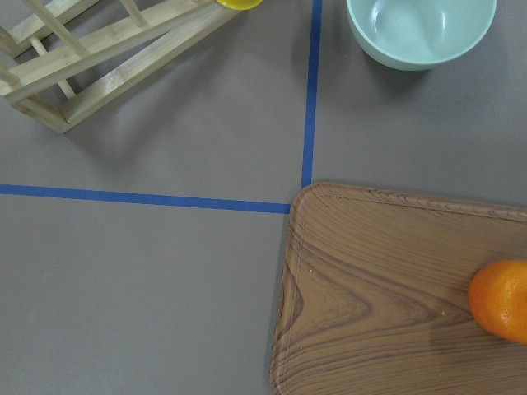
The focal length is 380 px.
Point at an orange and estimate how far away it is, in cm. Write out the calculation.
Position in the image: (502, 300)
Edges: (497, 262), (497, 336)
Size in the image = 336 - 262 = 74 px
Physical size ≈ 6.2 cm
Distance from the camera = focal length * physical size / size in the image = 380 * 6.2 / 74 = 31.8 cm
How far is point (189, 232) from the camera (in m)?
0.380
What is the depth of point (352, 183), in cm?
38.2
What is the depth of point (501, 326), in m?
0.312
